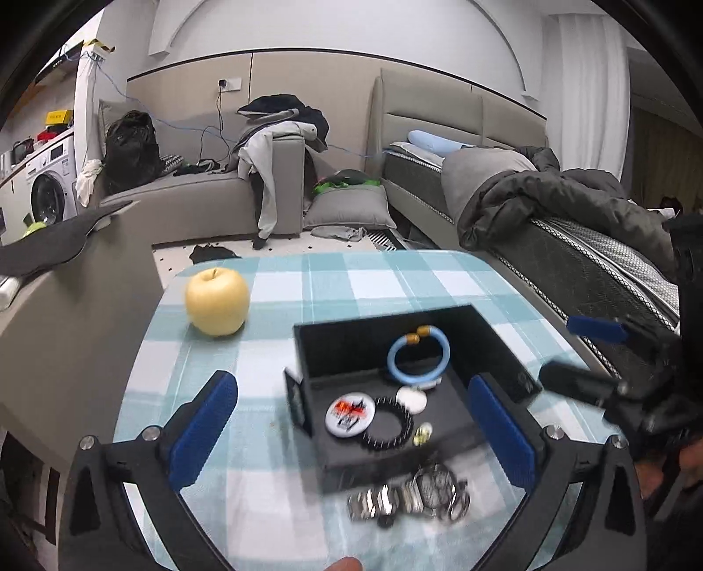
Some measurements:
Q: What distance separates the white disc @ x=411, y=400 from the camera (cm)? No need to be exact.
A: 24 centimeters
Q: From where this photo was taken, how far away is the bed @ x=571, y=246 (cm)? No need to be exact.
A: 51 centimeters
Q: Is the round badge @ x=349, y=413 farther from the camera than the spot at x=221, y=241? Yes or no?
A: no
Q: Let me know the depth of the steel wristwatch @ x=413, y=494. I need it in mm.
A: 154 millimeters
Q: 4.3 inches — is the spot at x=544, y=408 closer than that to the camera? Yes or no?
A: no
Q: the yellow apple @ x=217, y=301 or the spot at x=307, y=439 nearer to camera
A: the spot at x=307, y=439
